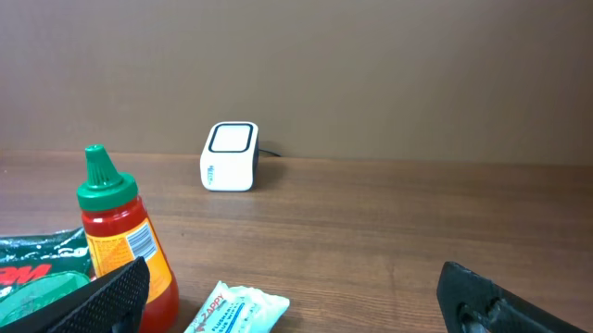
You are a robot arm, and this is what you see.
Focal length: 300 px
gripper to the round green lid at pixel (x=107, y=190): go left or go right?
A. left
B. right
A.

If the end effector travels 20 centimeters straight along where it's pointed, does it stop short of the round green lid at pixel (x=107, y=190)?
A. Yes
B. No
B.

